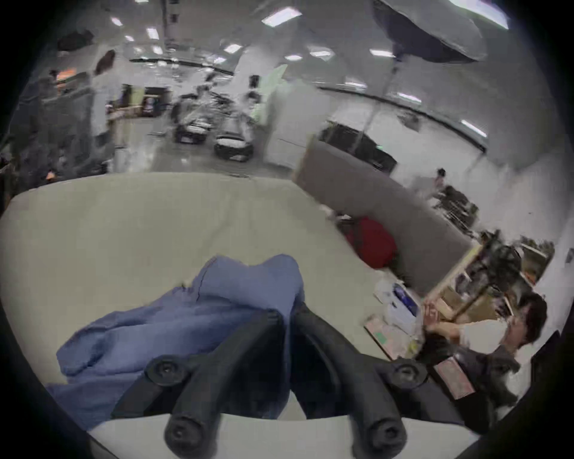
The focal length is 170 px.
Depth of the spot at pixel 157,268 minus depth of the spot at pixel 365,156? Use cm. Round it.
-366 centimeters

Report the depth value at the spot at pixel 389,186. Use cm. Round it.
72 centimeters

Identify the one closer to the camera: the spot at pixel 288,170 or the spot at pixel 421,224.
The spot at pixel 421,224

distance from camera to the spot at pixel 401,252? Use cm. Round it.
70 centimeters

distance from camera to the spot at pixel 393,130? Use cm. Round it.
451 centimeters

